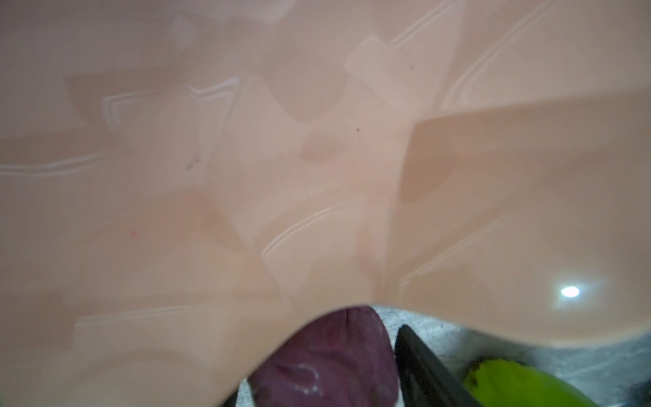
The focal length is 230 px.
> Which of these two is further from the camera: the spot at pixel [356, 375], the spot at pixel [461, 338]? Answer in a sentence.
Between the spot at pixel [461, 338] and the spot at pixel [356, 375], the one that lies farther from the camera is the spot at pixel [461, 338].
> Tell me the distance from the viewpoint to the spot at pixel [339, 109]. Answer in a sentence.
The spot at pixel [339, 109] lies at roughly 7.1 cm from the camera.
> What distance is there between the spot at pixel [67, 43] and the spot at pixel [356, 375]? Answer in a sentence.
Between the spot at pixel [67, 43] and the spot at pixel [356, 375], the distance is 14.0 cm.
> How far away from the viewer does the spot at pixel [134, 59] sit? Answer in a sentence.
The spot at pixel [134, 59] lies at roughly 7.7 cm from the camera.
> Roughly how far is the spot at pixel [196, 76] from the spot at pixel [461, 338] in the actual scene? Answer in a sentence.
Measured in 3D, the distance from the spot at pixel [196, 76] to the spot at pixel [461, 338] is 16.9 cm.
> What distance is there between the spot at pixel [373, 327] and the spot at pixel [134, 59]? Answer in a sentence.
Going straight from the spot at pixel [373, 327] to the spot at pixel [134, 59] covers 12.0 cm.
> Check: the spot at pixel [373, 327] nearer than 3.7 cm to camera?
nope
